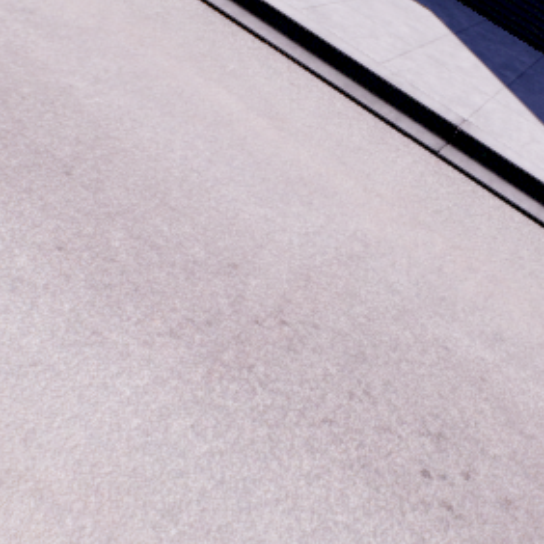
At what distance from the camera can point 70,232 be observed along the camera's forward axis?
408 cm

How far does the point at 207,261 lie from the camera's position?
4.28 meters

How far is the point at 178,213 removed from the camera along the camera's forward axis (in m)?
4.54

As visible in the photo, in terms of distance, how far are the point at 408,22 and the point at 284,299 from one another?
640 cm

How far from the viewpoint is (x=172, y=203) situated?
15.1 feet

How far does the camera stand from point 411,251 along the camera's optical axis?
16.9 feet

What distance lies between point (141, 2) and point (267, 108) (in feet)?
6.48

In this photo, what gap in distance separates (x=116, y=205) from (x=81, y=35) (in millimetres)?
2338

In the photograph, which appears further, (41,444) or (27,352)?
(27,352)

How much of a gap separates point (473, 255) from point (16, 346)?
3.77m

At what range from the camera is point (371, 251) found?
4.96 meters

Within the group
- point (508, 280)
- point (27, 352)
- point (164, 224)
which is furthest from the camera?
point (508, 280)

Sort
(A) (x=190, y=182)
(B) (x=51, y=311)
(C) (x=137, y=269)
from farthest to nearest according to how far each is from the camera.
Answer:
(A) (x=190, y=182)
(C) (x=137, y=269)
(B) (x=51, y=311)

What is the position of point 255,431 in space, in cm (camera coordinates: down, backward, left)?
(86, -345, 6)

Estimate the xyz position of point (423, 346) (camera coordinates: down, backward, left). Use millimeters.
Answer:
(533, -4351, -1110)

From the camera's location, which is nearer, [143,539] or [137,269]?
[143,539]

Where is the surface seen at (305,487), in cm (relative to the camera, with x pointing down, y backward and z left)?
(113, -329, -20)

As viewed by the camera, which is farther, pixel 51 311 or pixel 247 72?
pixel 247 72

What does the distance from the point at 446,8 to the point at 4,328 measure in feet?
31.2

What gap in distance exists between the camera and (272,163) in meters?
5.42

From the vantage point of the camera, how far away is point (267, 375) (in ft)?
12.3

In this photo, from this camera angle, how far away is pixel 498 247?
18.6ft

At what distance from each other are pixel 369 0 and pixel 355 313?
6369 millimetres
